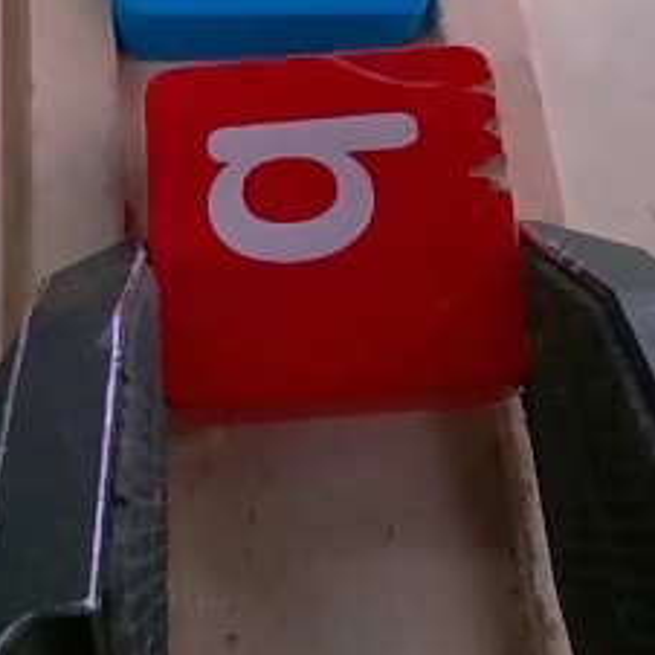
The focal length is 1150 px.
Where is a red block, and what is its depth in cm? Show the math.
Position in the image: (334, 224)
Edges: (151, 250), (515, 220)
Span in pixels = sqrt((515 - 151)^2 + (250 - 220)^2) = 365 px
Real span ≈ 3.1 cm
Depth = focal length * real span / span in pixels = 1150 * 3.1 / 365 = 9.8 cm
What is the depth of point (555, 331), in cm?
8.6
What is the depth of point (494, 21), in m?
0.12
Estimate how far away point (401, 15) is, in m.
0.12
